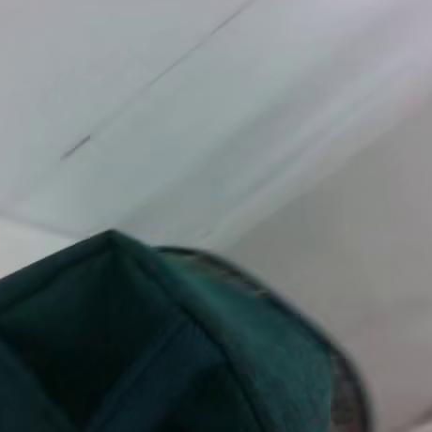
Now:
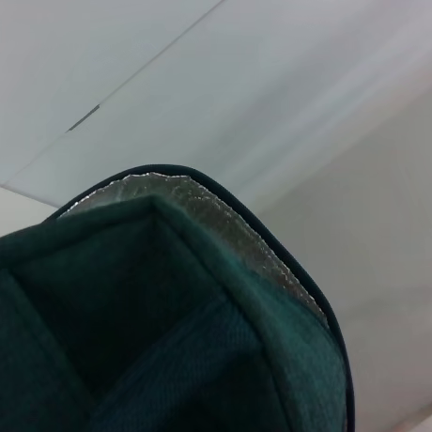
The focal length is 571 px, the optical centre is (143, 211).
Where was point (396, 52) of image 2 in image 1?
[387, 70]
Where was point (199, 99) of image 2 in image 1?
[190, 122]
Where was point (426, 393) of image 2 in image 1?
[425, 404]
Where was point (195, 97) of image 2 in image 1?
[187, 121]
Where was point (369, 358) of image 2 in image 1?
[367, 370]
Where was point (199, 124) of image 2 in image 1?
[192, 146]
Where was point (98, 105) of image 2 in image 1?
[90, 133]
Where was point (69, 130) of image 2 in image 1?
[62, 156]
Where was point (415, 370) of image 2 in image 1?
[413, 382]
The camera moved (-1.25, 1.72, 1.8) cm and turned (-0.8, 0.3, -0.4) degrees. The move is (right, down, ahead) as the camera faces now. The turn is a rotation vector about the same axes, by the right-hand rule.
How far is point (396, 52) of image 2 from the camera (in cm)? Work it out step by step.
In image 1: (387, 70)
Lens distortion: small
Without the rotation = (387, 70) rotated by (0.8, -0.3, 0.4) degrees = (385, 64)
Parallax in y = 64 - 52 = 12 px
Pixels from centre = 64 - 211 = -147 px
Depth = (focal length × move down - pixels from centre × move ahead) / parallax = (571 × 1.72 - (-147) × 1.8) / 12 = (982.12 - (-264.6)) / 12 = 1246.72 / 12 = 103.9 cm
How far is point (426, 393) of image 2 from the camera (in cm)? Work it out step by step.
In image 1: (425, 404)
Lens distortion: small
Without the rotation = (425, 404) rotated by (0.8, -0.3, 0.4) degrees = (419, 397)
Parallax in x = 419 - 426 = -7 px, too small to triangulate
Depth ≈ 151.9 cm
